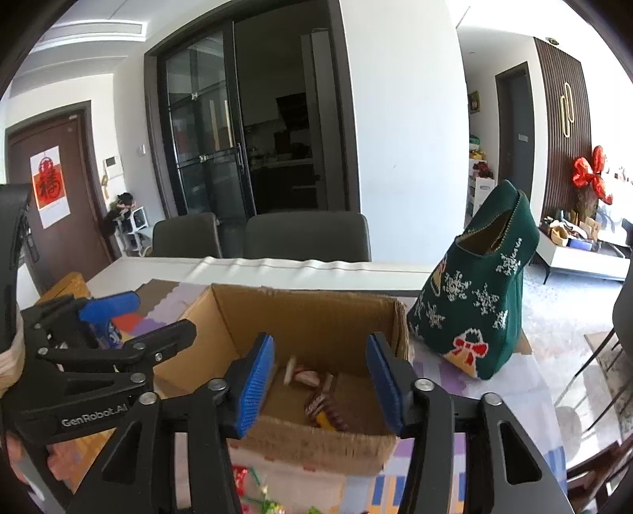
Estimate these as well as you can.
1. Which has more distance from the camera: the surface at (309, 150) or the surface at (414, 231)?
the surface at (309, 150)
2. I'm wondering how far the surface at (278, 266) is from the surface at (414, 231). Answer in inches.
about 37.2 inches
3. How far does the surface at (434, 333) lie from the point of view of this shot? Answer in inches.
about 12.0 inches
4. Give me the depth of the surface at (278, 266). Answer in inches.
about 25.2 inches
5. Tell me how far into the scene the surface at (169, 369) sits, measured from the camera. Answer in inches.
about 8.3 inches
